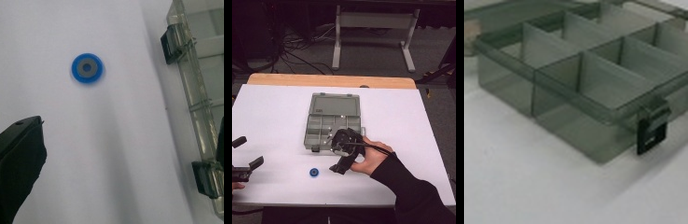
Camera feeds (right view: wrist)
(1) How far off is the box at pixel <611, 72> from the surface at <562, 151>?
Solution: about 6.5 cm
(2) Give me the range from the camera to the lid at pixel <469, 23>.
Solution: about 44.2 cm
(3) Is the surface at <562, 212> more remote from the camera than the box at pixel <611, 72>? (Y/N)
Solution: N
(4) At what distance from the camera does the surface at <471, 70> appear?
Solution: about 36.4 cm
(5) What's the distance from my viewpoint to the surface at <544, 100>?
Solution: about 29.4 cm
